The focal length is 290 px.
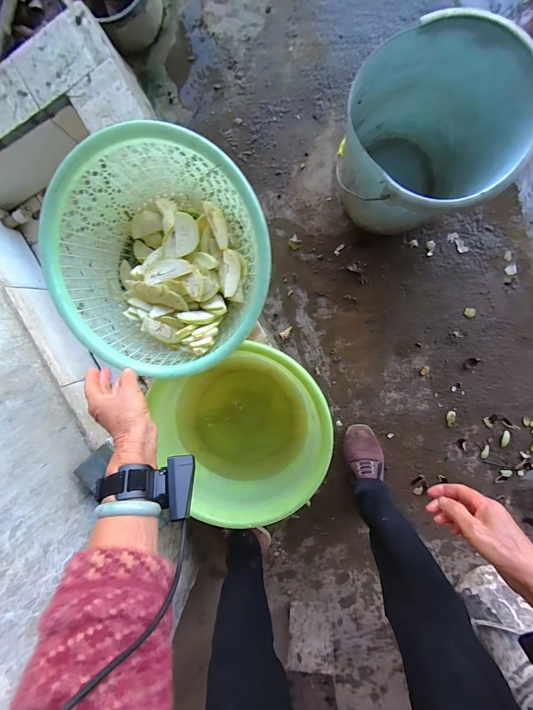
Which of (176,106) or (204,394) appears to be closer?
(204,394)

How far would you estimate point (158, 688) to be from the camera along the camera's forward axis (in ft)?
0.719

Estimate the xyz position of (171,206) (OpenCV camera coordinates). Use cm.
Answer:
(-15.8, -24.7, 48.0)

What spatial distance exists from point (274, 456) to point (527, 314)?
0.743 m

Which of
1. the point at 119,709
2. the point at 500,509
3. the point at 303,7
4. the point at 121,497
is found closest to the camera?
the point at 119,709

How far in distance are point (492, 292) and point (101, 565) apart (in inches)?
37.17

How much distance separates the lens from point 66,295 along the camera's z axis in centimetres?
44.8

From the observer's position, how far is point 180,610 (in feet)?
2.548

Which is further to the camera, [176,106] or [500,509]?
[176,106]

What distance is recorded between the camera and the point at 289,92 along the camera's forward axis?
73.8cm

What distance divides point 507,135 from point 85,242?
29.41 inches

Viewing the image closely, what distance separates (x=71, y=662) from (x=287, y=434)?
49.8cm

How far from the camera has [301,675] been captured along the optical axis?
723 mm

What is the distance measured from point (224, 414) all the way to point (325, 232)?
0.544 meters

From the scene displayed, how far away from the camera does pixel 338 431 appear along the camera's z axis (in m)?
0.826

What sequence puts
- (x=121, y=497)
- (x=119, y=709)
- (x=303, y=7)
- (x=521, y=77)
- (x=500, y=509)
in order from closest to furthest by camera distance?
(x=119, y=709), (x=121, y=497), (x=500, y=509), (x=521, y=77), (x=303, y=7)

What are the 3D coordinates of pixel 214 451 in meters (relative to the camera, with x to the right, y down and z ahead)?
(-0.124, 0.230, 0.687)

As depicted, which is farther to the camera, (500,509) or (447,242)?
(447,242)

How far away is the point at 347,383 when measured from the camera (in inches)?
31.96

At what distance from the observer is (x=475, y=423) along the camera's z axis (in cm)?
78.4

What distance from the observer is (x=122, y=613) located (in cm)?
22.9

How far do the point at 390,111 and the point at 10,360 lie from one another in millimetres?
998

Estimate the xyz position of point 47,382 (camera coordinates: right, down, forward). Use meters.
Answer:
(-0.528, 0.067, 0.695)
